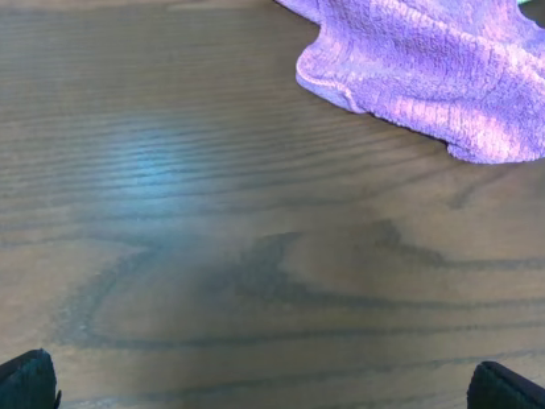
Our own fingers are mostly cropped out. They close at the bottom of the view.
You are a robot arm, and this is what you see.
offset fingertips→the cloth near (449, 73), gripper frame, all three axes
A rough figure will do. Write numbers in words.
right: one hundred ten millimetres, up: fifty-four millimetres and forward: one hundred ninety-seven millimetres
